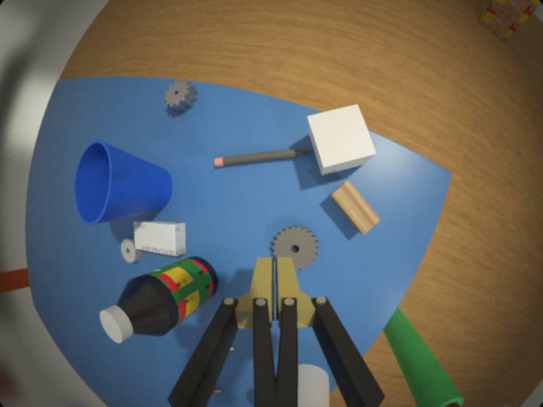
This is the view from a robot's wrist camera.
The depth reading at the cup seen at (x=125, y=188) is 17.1 cm.
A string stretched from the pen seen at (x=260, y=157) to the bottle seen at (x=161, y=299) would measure 17.6 cm.
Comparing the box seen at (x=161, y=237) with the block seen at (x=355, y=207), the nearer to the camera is the block.
